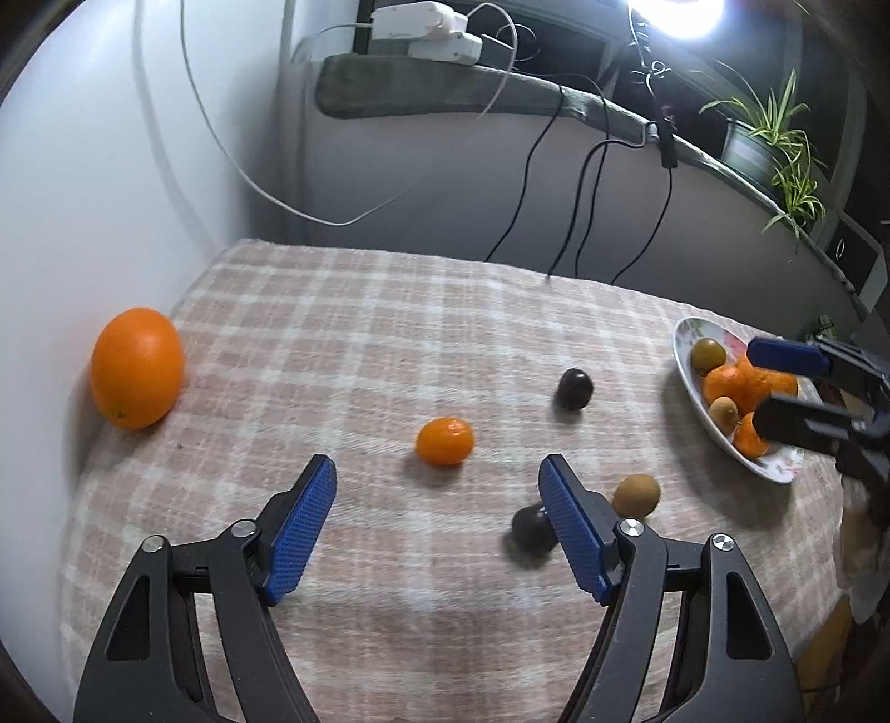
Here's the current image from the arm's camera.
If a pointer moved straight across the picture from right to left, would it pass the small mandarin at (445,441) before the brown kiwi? no
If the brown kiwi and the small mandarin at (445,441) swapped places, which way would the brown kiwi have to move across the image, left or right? left
